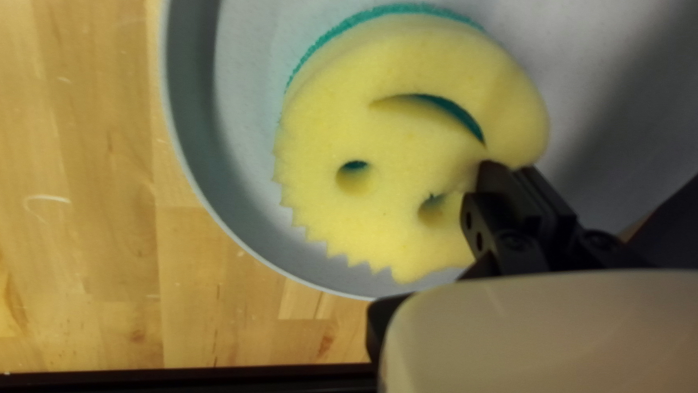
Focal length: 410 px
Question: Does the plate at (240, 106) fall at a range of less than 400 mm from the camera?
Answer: Yes

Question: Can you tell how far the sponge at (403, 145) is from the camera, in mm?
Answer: 144

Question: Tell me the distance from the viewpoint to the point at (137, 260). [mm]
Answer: 213

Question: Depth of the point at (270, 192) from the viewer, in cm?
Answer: 19

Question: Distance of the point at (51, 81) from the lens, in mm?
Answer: 149

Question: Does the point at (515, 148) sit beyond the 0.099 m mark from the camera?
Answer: Yes

